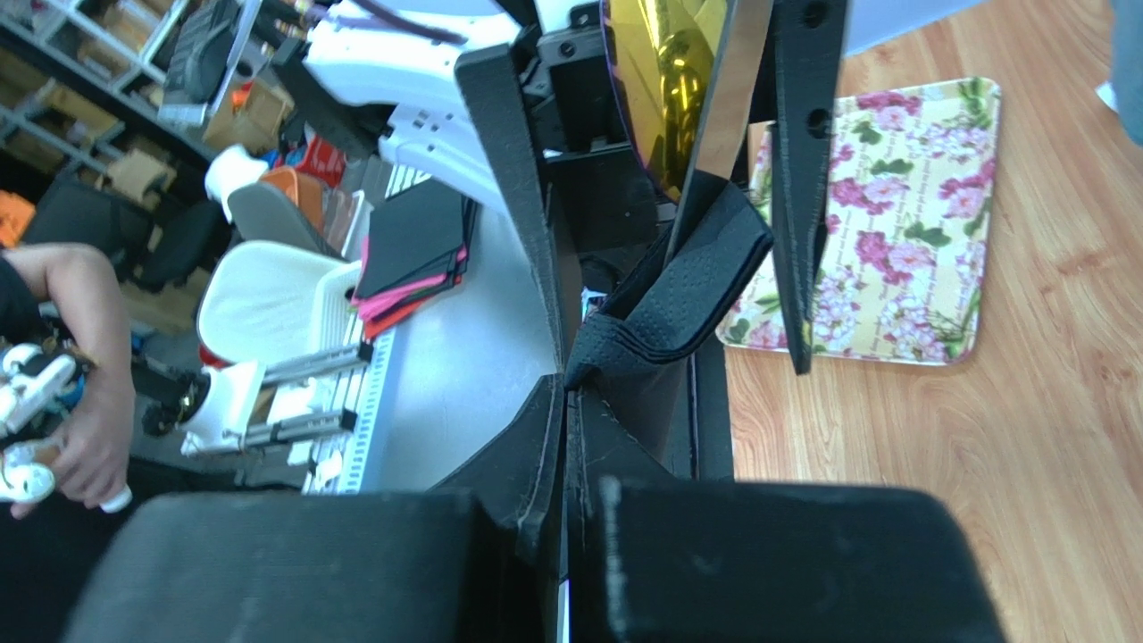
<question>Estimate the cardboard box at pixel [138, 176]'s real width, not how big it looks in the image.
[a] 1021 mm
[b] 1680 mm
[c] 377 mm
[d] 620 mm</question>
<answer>c</answer>
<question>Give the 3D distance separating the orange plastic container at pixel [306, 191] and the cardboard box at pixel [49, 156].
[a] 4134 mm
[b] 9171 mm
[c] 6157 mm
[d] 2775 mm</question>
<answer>d</answer>
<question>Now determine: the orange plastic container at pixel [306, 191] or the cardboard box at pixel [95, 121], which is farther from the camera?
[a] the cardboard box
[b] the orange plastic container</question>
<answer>a</answer>
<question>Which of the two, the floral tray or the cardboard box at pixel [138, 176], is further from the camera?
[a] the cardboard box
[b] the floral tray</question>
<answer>a</answer>
